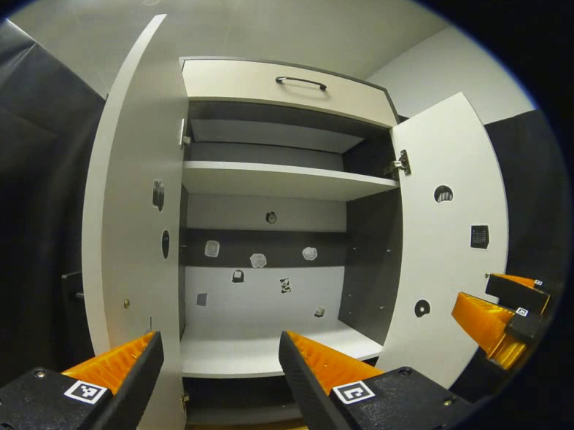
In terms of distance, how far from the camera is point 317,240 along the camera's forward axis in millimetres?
700

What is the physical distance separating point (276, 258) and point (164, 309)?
1.451 feet

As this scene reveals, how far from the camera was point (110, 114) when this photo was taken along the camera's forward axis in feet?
0.339

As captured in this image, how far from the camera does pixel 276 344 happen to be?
518 mm

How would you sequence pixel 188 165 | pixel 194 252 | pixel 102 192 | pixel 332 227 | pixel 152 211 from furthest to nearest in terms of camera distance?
1. pixel 332 227
2. pixel 194 252
3. pixel 188 165
4. pixel 152 211
5. pixel 102 192

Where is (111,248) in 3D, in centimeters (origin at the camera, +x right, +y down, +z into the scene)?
(-10.3, 2.2, 10.8)

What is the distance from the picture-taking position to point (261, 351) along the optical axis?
471 mm

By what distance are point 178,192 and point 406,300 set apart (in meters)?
0.508

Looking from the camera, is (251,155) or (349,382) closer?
(349,382)

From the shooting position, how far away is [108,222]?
4.12 inches

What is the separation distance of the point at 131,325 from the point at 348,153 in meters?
0.716

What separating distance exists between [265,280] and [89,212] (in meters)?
0.596

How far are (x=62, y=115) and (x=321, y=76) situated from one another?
0.768m

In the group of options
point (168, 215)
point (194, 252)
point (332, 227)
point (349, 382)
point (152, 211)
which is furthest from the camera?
point (332, 227)

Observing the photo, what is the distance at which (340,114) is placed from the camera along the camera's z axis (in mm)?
455

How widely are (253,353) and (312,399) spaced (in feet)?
1.594

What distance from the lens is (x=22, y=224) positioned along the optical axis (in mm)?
296

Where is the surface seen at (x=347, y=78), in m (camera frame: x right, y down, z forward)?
(0.179, -0.382, 0.479)

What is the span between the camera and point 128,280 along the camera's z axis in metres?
0.131

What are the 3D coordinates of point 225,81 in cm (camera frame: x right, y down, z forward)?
(-10.0, -31.1, 39.0)

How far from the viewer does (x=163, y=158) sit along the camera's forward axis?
231 mm

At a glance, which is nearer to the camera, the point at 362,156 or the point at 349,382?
the point at 349,382
